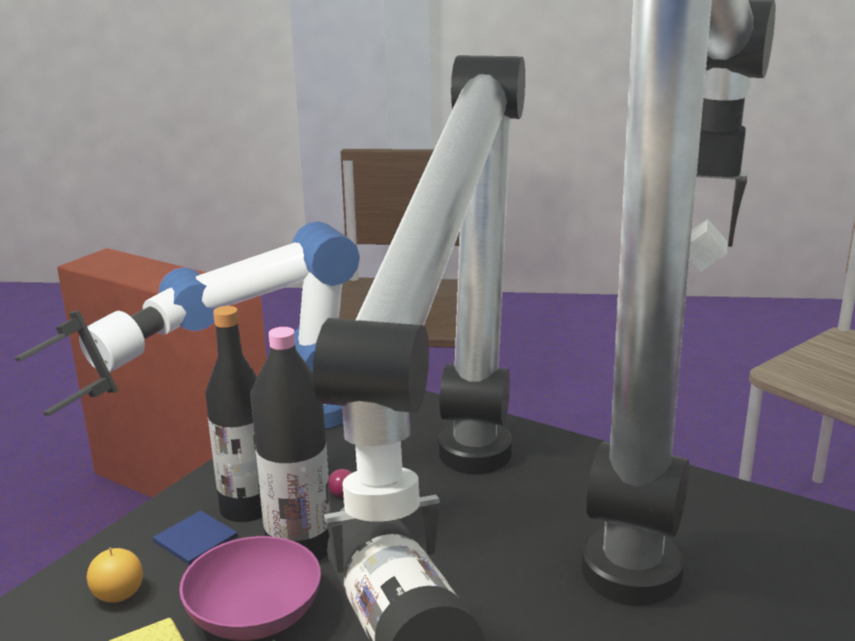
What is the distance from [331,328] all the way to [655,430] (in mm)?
407

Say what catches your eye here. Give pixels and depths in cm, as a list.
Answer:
- bowl (250, 587): 120.5 cm
- tile (194, 537): 129.7 cm

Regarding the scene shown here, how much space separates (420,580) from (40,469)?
88.70 inches

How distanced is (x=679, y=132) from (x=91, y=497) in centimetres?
220.7

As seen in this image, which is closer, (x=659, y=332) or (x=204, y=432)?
(x=659, y=332)

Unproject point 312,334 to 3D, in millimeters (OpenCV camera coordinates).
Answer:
(-180, 22, 1520)

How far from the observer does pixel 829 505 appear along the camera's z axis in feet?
4.44

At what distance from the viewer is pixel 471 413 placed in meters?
1.41

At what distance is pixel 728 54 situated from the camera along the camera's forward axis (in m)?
1.19

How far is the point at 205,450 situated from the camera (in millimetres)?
2467

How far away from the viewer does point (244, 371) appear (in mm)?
1272

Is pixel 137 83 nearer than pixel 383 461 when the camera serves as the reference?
No

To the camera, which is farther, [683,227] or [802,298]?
[802,298]

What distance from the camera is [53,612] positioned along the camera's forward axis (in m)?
1.18

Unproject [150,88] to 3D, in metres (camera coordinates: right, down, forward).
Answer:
(-1.081, -0.904, 3.791)

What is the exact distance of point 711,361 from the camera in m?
3.38

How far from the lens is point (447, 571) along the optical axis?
48.64 inches

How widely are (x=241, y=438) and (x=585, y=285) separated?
2.82 m
